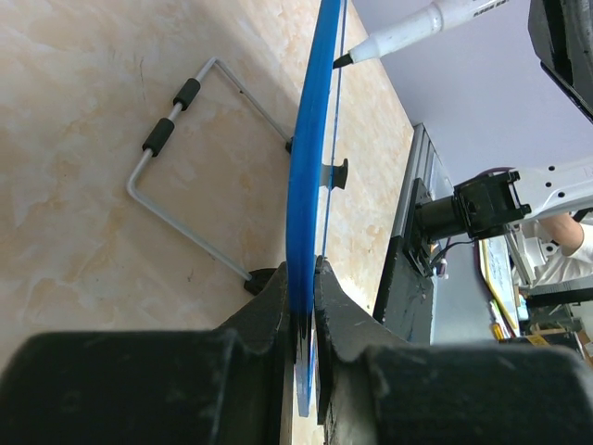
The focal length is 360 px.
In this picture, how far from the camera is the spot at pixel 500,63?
67.7 centimeters
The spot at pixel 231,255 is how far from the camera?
25.5 centimeters
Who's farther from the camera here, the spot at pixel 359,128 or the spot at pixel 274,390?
The spot at pixel 359,128
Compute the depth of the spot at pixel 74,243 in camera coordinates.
17.5 centimeters
